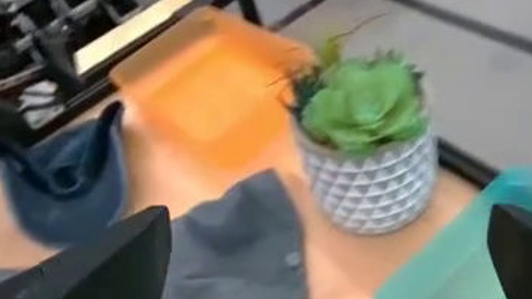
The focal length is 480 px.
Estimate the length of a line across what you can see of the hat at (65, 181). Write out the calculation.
Real size ≈ 13.9 cm
Edge pixels: (8, 199), (122, 165)
Size in the image = sqrt((122 - 8)^2 + (199 - 165)^2) = 119 px
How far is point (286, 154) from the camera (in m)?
0.590
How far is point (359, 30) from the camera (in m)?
2.185
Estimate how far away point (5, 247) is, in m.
0.605
